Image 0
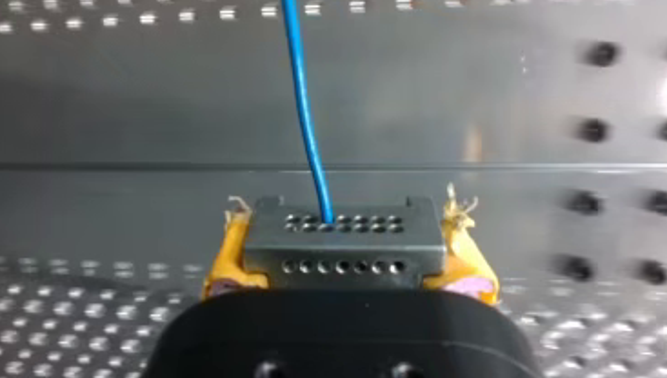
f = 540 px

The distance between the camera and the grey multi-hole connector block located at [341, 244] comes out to 11.8 cm.
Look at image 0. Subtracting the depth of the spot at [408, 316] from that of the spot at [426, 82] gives 15.6 cm.
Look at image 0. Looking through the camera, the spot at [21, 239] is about 30.3 cm away.
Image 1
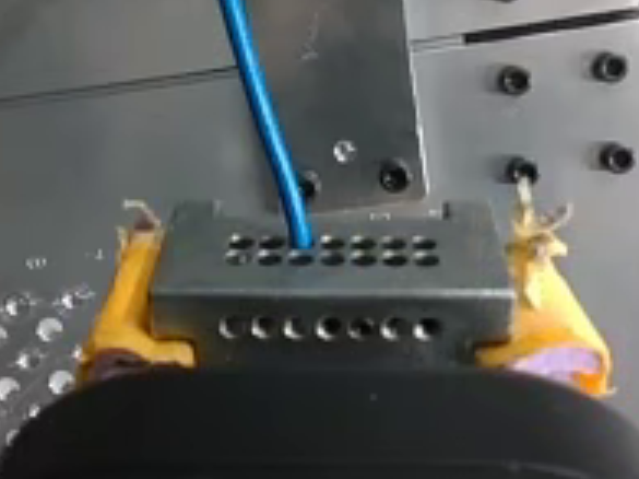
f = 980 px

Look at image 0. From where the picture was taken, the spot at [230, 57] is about 25.5 cm away.
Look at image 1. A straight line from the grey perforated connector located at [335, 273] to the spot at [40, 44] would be 23.6 cm long.
